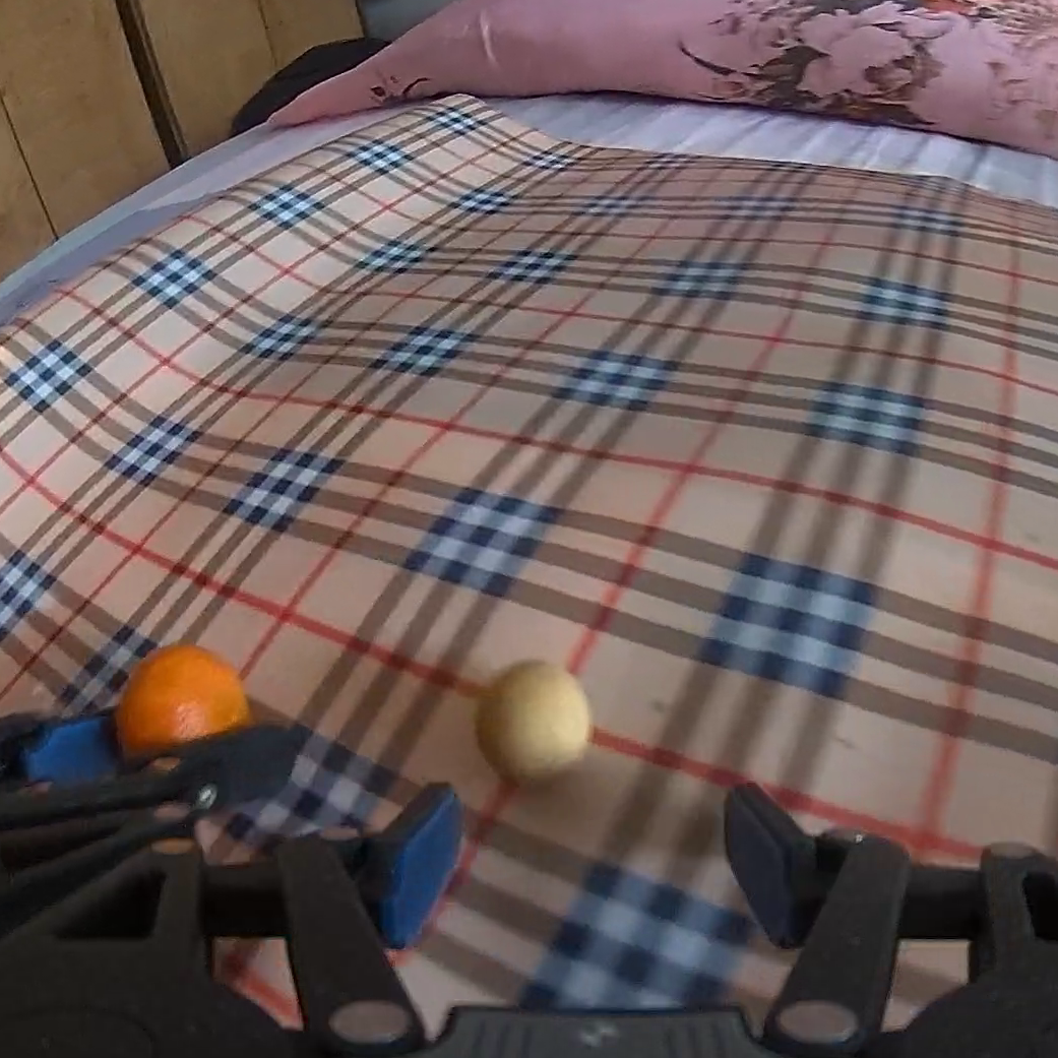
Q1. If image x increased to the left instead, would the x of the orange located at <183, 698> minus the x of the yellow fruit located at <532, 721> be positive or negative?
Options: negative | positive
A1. positive

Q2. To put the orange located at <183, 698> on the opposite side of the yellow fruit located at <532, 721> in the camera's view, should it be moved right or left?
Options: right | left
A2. right

